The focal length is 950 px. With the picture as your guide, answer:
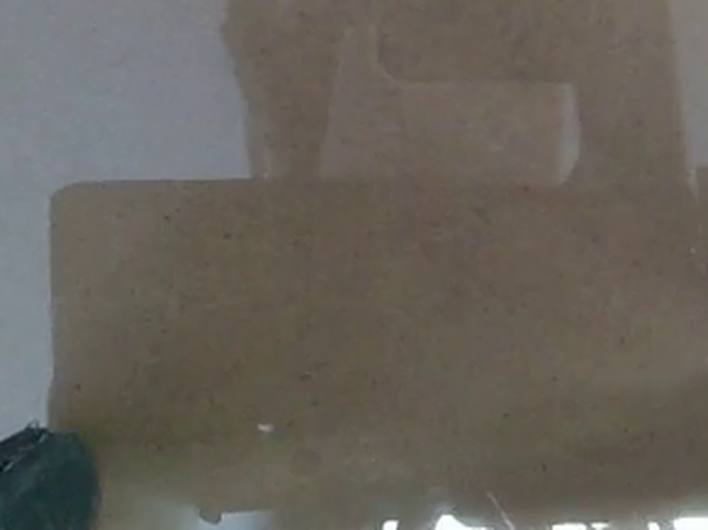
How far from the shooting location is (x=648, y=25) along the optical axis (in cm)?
9.0

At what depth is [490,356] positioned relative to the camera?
0.333ft

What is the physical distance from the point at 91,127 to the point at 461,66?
3.7 cm

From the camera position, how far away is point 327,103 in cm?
9.5

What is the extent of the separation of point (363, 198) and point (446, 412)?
0.98 inches

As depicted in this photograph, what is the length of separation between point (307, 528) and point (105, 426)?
2.4cm

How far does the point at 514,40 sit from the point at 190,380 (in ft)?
0.160

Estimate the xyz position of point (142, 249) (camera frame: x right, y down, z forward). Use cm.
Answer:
(-2.1, -0.2, 10.1)

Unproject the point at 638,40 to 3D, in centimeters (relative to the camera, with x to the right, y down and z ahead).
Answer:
(2.8, -2.2, 9.0)

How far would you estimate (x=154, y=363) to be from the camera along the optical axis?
0.105 meters

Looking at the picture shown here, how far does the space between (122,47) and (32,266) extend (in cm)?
2.4

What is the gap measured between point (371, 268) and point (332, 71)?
0.021 meters

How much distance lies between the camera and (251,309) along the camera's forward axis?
4.01 inches

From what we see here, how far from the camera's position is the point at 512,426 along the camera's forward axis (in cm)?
10.4

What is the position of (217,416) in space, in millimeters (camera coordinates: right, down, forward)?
(-14, 16, 106)

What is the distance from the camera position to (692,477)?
104 mm

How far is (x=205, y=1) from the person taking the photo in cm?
9.3

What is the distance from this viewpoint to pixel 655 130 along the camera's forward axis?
9.3 cm
